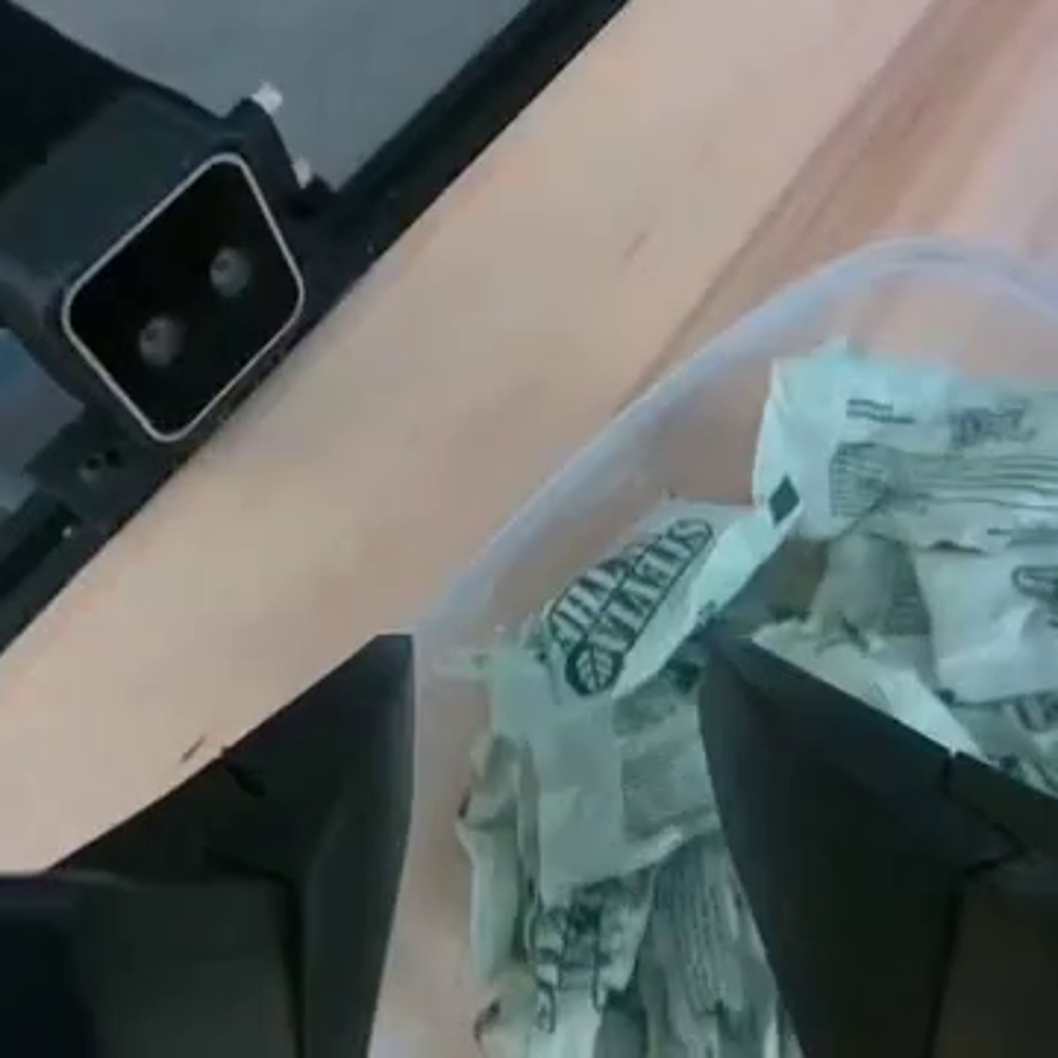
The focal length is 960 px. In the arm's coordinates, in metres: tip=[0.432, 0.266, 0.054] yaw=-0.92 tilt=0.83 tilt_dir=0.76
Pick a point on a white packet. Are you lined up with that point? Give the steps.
White packet: at (959, 459)
Spot straight below the gripper: (584, 739)
Error right in the picture: about 0.057 m
Error up in the picture: about 0.040 m
Picture right, in the arm's axes = (cos(yaw), sin(yaw)) = (cos(-0.92), sin(-0.92)) = (0.606, -0.796)
Picture up, in the arm's axes = (-sin(yaw), cos(yaw)) = (0.796, 0.606)
Move = error right * picture right + error up * picture up = 0.057 * (0.606, -0.796) + 0.040 * (0.796, 0.606) = (0.066, -0.021) m
Goal = tip + move = (0.432, 0.266) + (0.066, -0.021) = (0.498, 0.245) m
Distance to move = sqrt(0.066^2 + (-0.021)^2) = 0.069 m
Lined up (within 0.02 m)? 0.069 >= 0.02, so no
